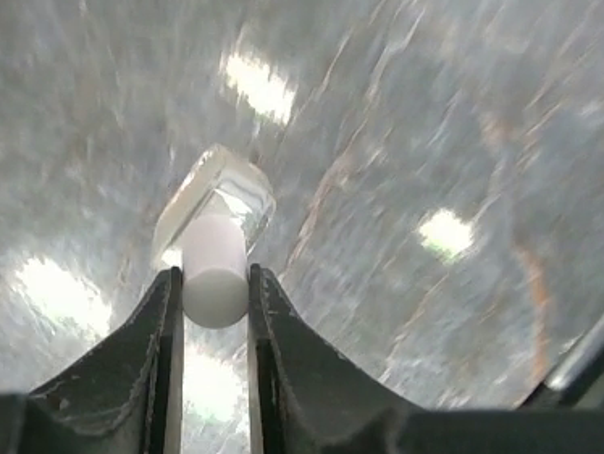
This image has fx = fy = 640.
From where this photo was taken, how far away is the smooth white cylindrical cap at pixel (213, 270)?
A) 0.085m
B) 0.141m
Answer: B
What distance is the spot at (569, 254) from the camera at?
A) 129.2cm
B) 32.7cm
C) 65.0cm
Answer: B
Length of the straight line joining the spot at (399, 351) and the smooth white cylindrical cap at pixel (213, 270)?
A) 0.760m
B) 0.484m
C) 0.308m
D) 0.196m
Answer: D
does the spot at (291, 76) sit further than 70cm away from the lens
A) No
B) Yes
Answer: A
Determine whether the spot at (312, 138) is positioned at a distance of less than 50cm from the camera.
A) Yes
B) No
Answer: A
